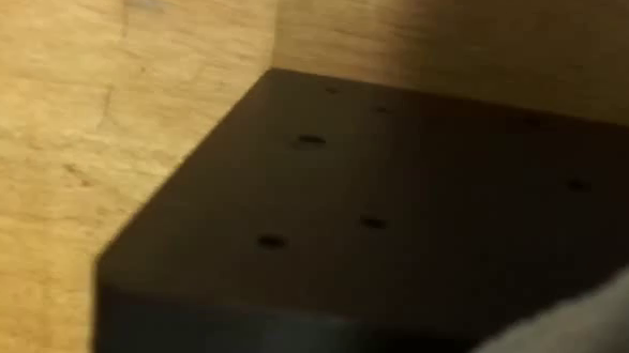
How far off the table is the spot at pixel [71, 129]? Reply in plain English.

It's 0.0cm up.

